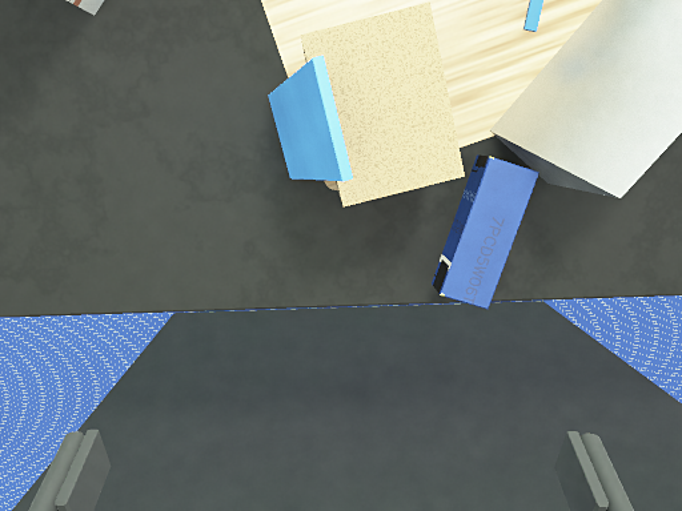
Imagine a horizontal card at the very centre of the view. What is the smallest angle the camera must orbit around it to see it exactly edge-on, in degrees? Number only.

78

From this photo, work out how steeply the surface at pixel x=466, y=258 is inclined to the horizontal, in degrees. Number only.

0

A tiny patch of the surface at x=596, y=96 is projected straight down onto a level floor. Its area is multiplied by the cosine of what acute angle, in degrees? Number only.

60

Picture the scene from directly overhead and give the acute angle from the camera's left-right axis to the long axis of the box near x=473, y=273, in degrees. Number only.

73

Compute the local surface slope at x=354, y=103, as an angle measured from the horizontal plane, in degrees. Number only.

0

